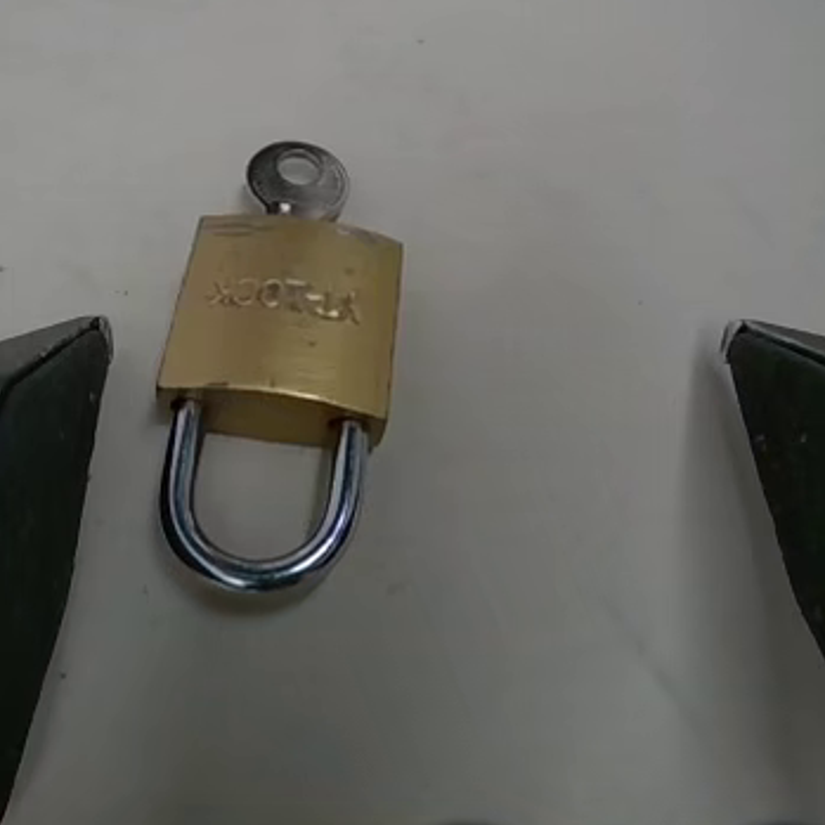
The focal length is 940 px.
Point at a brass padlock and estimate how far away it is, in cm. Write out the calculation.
Location: (284, 320)
Edges: (163, 356), (391, 378)
Size in pixels = √((391 − 163)² + (378 − 356)²) = 229 px
Physical size ≈ 2.4 cm
Distance = focal length × physical size / size in pixels = 940 × 2.4 / 229 = 9.9 cm
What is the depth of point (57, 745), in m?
0.083
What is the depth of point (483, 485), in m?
0.102
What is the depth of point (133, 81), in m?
0.131
